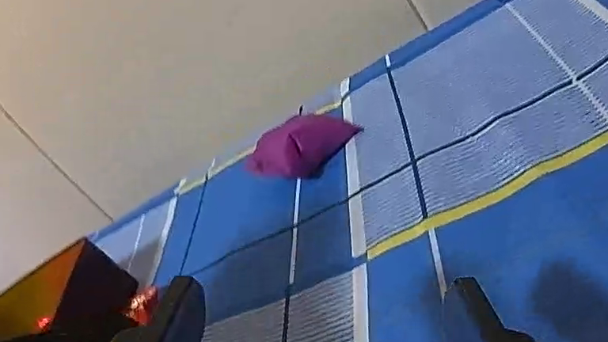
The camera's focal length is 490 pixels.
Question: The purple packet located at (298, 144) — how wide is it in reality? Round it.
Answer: 0.04 m

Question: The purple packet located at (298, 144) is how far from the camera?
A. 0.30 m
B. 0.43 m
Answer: A.

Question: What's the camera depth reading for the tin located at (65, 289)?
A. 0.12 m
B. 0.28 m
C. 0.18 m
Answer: B.

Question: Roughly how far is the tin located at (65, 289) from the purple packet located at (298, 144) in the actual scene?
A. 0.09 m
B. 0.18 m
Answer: B.

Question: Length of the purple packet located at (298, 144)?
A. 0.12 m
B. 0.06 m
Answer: B.

